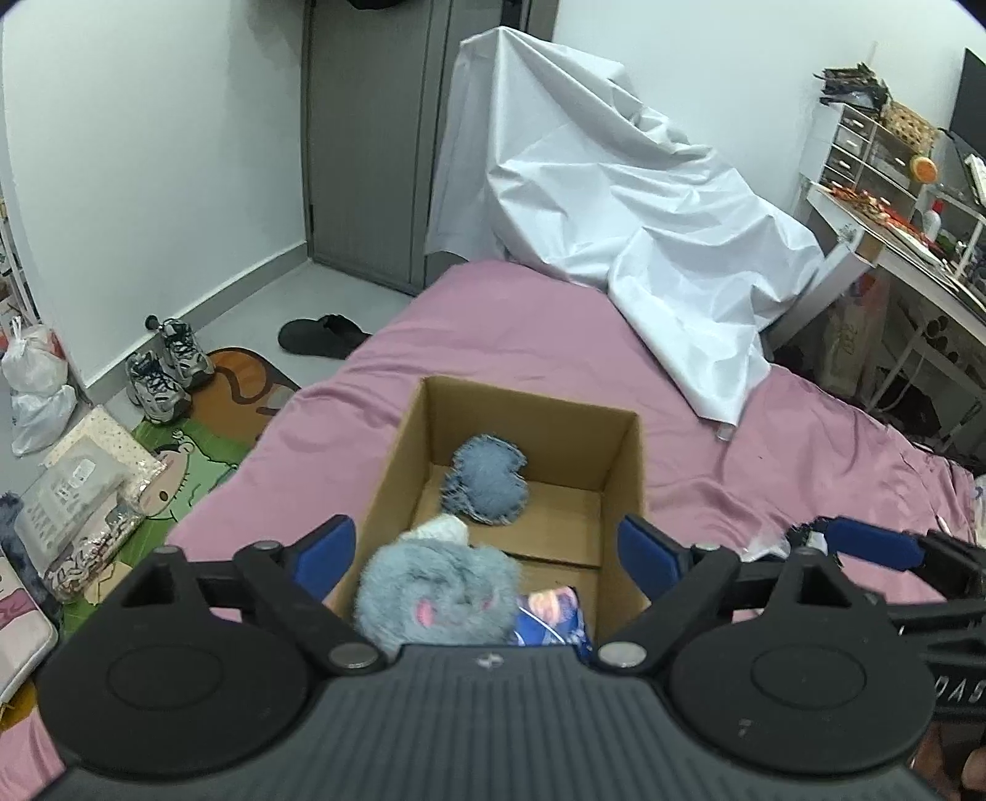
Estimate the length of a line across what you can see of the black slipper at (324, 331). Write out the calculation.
Real size ~ 10.7 cm
Opposite edges: (321, 357), (326, 315)
Size in the image = sqrt((326 - 321)**2 + (357 - 315)**2) = 42 px
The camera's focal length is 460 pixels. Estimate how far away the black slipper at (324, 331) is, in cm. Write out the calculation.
Distance from the camera = focal length * real size / size in the image = 460 * 10.7 / 42 = 117.2 cm
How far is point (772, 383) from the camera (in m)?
0.482
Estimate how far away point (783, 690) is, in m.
0.044
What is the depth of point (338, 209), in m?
1.314
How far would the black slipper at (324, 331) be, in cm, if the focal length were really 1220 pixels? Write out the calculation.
Distance from the camera = focal length * real size / size in the image = 1220 * 10.7 / 42 = 310.8 cm
